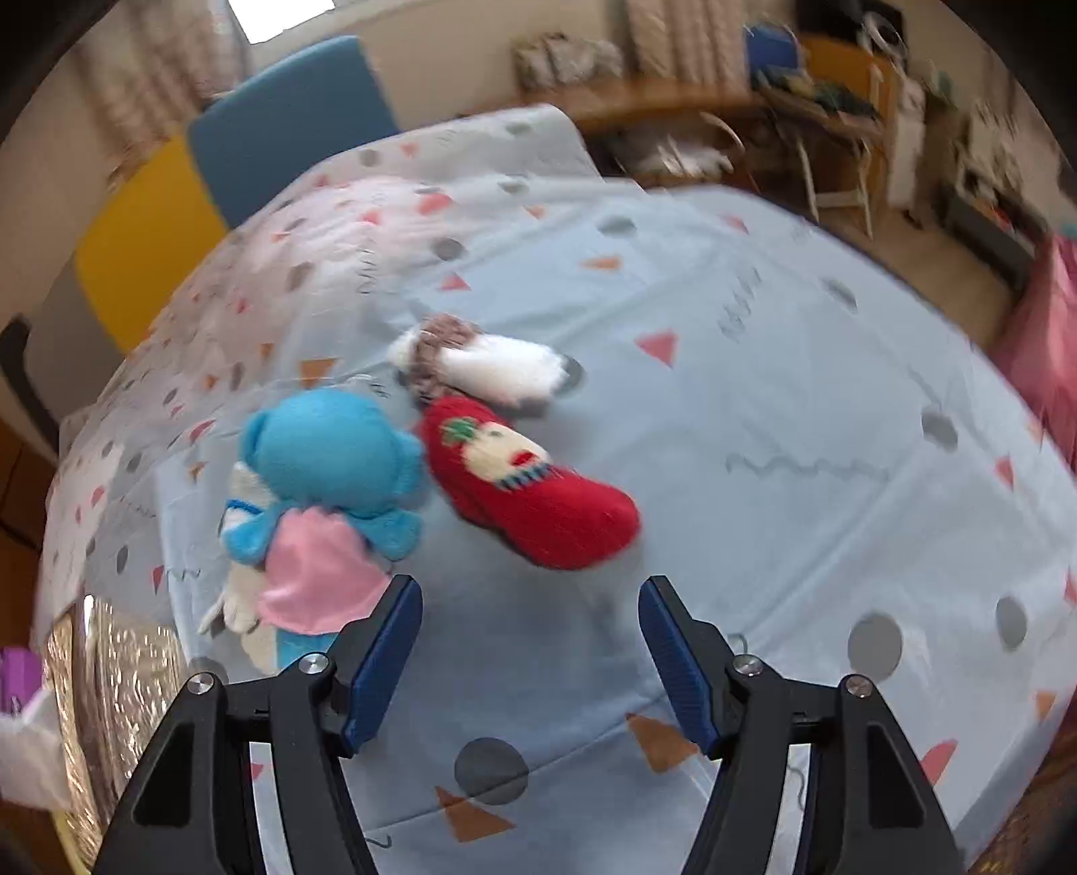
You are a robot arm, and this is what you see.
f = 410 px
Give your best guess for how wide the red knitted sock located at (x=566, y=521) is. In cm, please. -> roughly 3.9 cm
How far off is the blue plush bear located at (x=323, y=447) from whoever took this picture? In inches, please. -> roughly 6.3 in
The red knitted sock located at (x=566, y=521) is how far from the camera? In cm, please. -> roughly 15.5 cm
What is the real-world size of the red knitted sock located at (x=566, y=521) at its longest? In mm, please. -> roughly 98 mm
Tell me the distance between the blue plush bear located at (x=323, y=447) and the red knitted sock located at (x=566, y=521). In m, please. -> roughly 0.105 m
